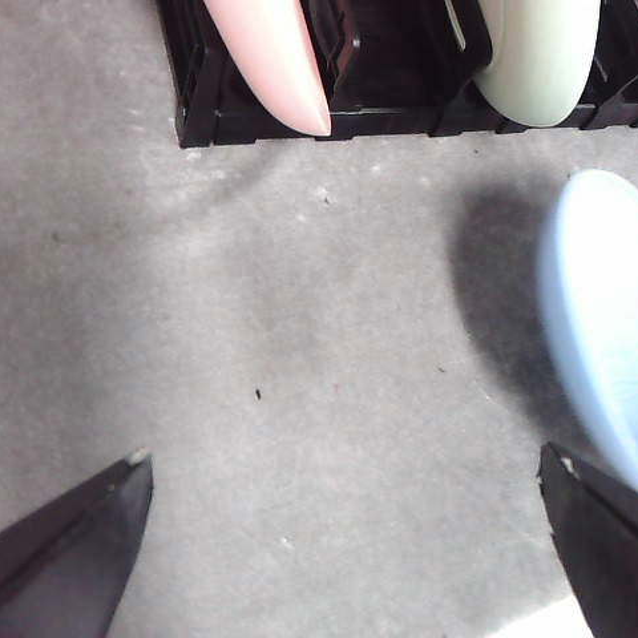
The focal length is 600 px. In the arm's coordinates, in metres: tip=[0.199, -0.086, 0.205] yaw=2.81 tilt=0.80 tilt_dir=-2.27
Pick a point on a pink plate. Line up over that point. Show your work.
Pink plate: pixel (273, 60)
Going straight down, the gripper lands at: (214, 518)
Offset right in the picture: about -0.007 m (measured parallel to the ground, though from here the point appears right of the landing spot)
Offset up in the picture: about 0.165 m
Picture right, in the arm's axes = (cos(yaw), sin(yaw)) = (cos(2.81), sin(2.81)) = (-0.946, 0.326)
Picture up, in the arm's axes = (-sin(yaw), cos(yaw)) = (-0.326, -0.946)
Move = offset right * picture right + offset up * picture up = -0.007 * (-0.946, 0.326) + 0.165 * (-0.326, -0.946) = (-0.047, -0.158) m
Goal = tip + move = (0.199, -0.086) + (-0.047, -0.158) = (0.152, -0.244) m
Distance to move = sqrt((-0.047)^2 + (-0.158)^2) = 0.165 m
Lined up before the move (within 0.02 m)? 0.165 >= 0.02, so no
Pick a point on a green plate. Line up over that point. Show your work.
Green plate: pixel (537, 60)
Going straight down, the gripper lands at: (214, 518)
Offset right in the picture: about 0.121 m
Offset up in the picture: about 0.205 m
Picture right, in the arm's axes = (cos(yaw), sin(yaw)) = (cos(2.81), sin(2.81)) = (-0.946, 0.326)
Picture up, in the arm's axes = (-sin(yaw), cos(yaw)) = (-0.326, -0.946)
Move = offset right * picture right + offset up * picture up = 0.121 * (-0.946, 0.326) + 0.205 * (-0.326, -0.946) = (-0.181, -0.154) m
Goal = tip + move = (0.199, -0.086) + (-0.181, -0.154) = (0.018, -0.240) m
Distance to move = sqrt((-0.181)^2 + (-0.154)^2) = 0.238 m
Lined up before the move (within 0.02 m)? 0.238 >= 0.02, so no
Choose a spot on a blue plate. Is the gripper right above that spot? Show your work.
Blue plate: pixel (637, 346)
Going straight down, the gripper lands at: (214, 518)
Offset right in the picture: about 0.261 m
Offset up in the picture: about 0.109 m
Picture right, in the arm's axes = (cos(yaw), sin(yaw)) = (cos(2.81), sin(2.81)) = (-0.946, 0.326)
Picture up, in the arm's axes = (-sin(yaw), cos(yaw)) = (-0.326, -0.946)
Move = offset right * picture right + offset up * picture up = 0.261 * (-0.946, 0.326) + 0.109 * (-0.326, -0.946) = (-0.282, -0.018) m
Goal = tip + move = (0.199, -0.086) + (-0.282, -0.018) = (-0.083, -0.104) m
Distance to move = sqrt((-0.282)^2 + (-0.018)^2) = 0.283 m
Lined up (within 0.02 m)? 0.283 >= 0.02, so no
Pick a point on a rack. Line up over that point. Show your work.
Rack: pixel (378, 112)
Going straight down, the gripper lands at: (214, 518)
Offset right in the picture: about 0.075 m
Offset up in the picture: about 0.231 m
Picture right, in the arm's axes = (cos(yaw), sin(yaw)) = (cos(2.81), sin(2.81)) = (-0.946, 0.326)
Picture up, in the arm's axes = (-sin(yaw), cos(yaw)) = (-0.326, -0.946)
Move = offset right * picture right + offset up * picture up = 0.075 * (-0.946, 0.326) + 0.231 * (-0.326, -0.946) = (-0.146, -0.194) m
Goal = tip + move = (0.199, -0.086) + (-0.146, -0.194) = (0.053, -0.280) m
Distance to move = sqrt((-0.146)^2 + (-0.194)^2) = 0.243 m
Lined up before the move (within 0.02 m)? 0.243 >= 0.02, so no
